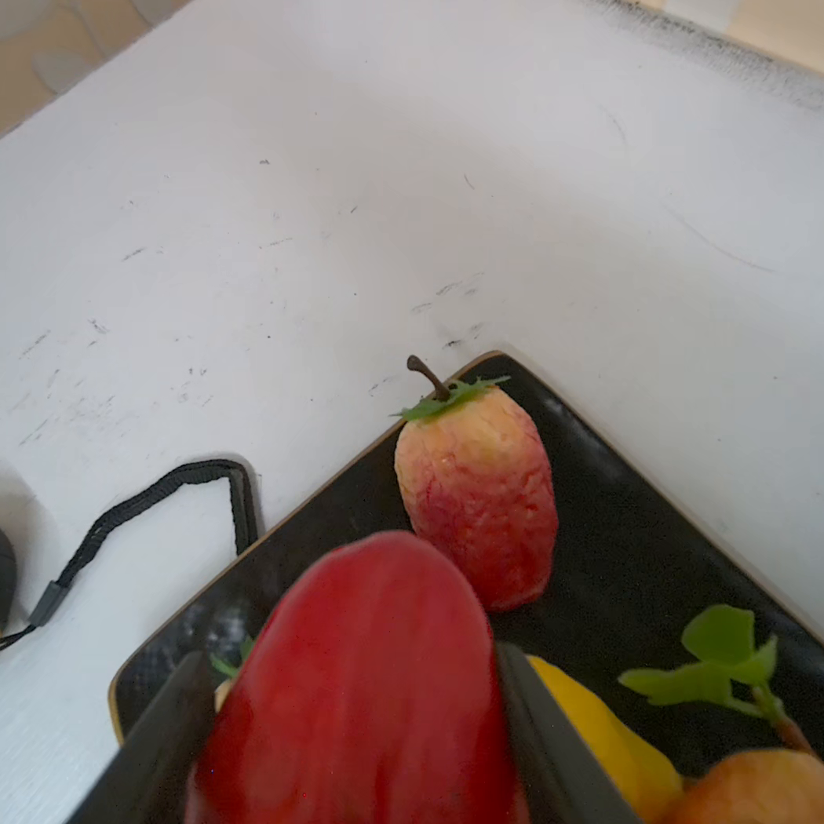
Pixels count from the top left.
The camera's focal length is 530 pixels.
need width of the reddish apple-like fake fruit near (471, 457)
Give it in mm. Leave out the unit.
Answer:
50
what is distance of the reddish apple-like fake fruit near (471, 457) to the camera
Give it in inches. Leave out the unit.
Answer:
6.8
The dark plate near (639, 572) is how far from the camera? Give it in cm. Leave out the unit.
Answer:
19.3
